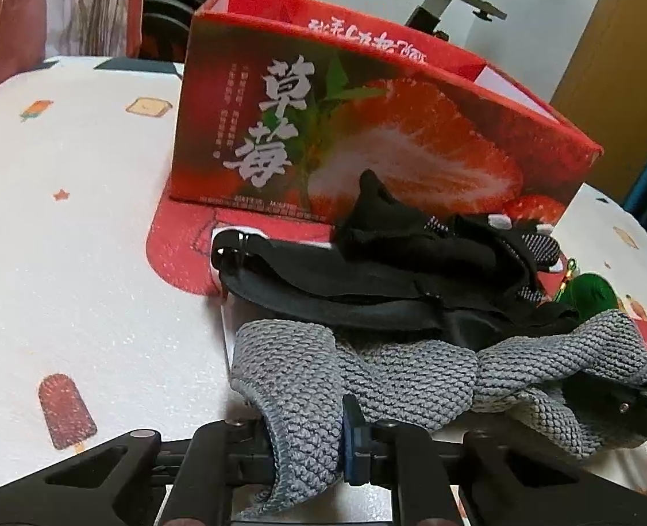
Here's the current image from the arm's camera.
* **depth excess of the bench seen at (x=31, y=270) over the grey knitted cloth seen at (x=411, y=373):** 40 mm
* **depth reading for the spot at pixel (x=0, y=335):** 159 mm
* **the black strap seen at (x=319, y=281) z distance from camera:** 207 mm
* **more remote of the spot at pixel (x=372, y=496) and the open strawberry box seen at (x=359, y=126):** the open strawberry box seen at (x=359, y=126)
* **depth at the spot at pixel (x=485, y=327):** 211 mm
* **the spot at pixel (x=64, y=277) camera distance:** 196 mm
* **depth reading for the spot at pixel (x=441, y=116):** 248 mm
